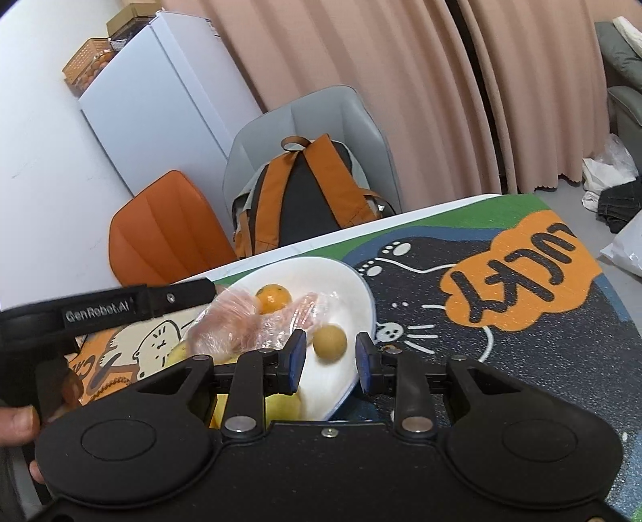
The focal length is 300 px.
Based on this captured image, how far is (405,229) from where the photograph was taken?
32.9 centimetres

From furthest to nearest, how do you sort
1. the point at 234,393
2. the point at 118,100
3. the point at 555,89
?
the point at 555,89 > the point at 118,100 > the point at 234,393

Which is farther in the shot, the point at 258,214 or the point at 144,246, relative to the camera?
the point at 144,246

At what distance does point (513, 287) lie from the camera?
0.20m

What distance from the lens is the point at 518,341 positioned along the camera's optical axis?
0.557 feet

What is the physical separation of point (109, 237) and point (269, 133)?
29.19 inches

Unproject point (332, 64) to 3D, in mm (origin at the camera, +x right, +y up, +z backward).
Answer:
(42, 860, -1112)

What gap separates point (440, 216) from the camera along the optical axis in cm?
31.8

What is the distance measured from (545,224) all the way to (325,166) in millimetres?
452

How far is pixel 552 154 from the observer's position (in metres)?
1.14

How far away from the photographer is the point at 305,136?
2.331ft

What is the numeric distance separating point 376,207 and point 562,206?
1.26m

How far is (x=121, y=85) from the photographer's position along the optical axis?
2.559ft

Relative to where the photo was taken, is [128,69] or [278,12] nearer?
[128,69]

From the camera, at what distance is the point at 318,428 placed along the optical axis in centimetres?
5.7

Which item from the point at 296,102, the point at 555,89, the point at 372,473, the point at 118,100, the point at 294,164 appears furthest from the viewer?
the point at 555,89

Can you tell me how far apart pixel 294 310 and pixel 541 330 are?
0.645 feet

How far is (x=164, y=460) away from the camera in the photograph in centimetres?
4.1

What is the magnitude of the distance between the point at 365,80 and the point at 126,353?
1.28 metres

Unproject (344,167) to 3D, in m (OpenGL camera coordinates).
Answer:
(0.046, 0.189, -0.584)

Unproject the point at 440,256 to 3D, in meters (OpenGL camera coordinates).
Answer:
(0.114, 0.005, -0.271)

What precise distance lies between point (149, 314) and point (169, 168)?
104.6 cm

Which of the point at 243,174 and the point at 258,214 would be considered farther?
the point at 243,174
